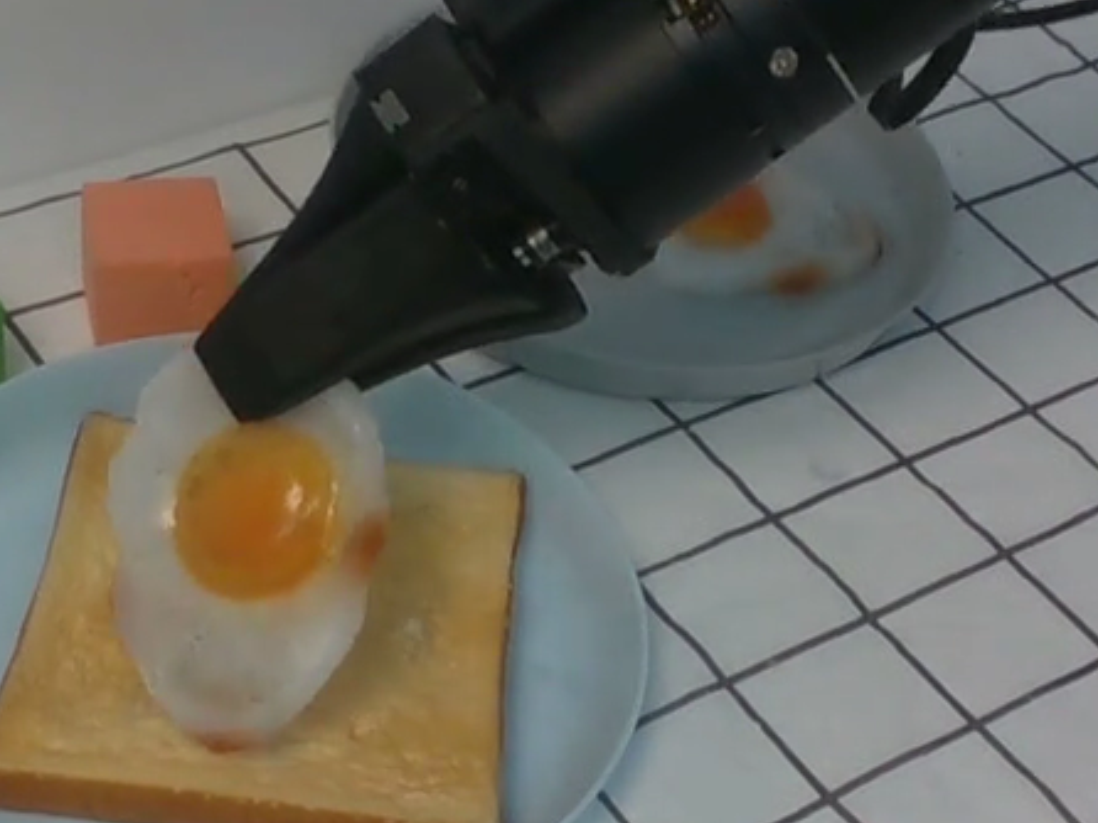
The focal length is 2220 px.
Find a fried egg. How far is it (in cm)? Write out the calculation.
Position in the image: (244, 498)
Edge pixels: (199, 739), (265, 422)
Span in the image = sqrt((265 - 199)**2 + (739 - 422)**2) = 324 px
True span ~ 7.1 cm
Distance from the camera = focal length * true span / span in the image = 2220 * 7.1 / 324 = 48.6 cm
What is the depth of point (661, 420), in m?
0.617
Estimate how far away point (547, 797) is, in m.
0.510
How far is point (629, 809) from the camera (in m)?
0.519
